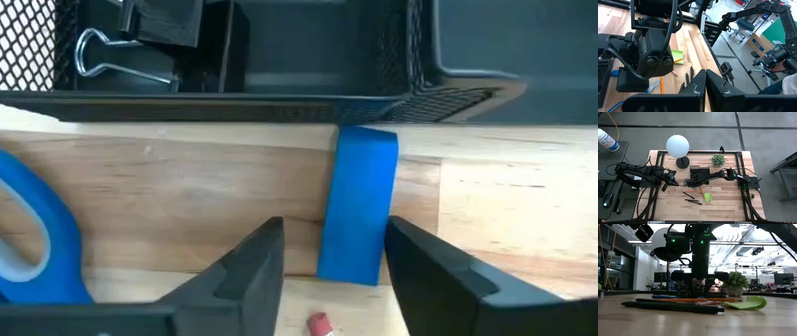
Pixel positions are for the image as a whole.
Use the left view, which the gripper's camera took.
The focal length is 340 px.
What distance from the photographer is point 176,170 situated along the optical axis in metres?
0.113

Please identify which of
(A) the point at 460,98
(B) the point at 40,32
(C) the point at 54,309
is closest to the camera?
(C) the point at 54,309

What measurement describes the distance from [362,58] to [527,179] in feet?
0.229

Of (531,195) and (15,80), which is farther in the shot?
(531,195)

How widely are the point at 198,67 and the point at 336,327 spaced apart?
0.094 metres

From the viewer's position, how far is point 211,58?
0.103 m

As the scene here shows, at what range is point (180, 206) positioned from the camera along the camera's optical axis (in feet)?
0.367

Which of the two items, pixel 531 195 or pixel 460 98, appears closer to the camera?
pixel 460 98

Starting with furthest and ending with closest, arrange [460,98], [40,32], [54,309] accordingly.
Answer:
1. [40,32]
2. [460,98]
3. [54,309]

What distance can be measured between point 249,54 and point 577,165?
4.67 inches

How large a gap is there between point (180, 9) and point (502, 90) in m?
0.081

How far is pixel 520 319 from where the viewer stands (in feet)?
0.156

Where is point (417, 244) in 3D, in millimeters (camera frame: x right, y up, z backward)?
(29, -19, -81)

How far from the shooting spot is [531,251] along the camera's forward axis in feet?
0.366

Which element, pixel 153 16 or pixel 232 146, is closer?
pixel 153 16

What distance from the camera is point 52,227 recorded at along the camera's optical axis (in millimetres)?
104

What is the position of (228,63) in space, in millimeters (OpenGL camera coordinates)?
(-21, 31, -101)

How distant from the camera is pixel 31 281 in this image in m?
0.103

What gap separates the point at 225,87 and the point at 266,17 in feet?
0.114

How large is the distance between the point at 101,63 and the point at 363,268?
0.107 metres

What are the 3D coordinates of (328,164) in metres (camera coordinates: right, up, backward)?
(0.010, 0.001, -0.111)

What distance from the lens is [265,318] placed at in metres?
0.076

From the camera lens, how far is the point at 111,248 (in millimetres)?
112
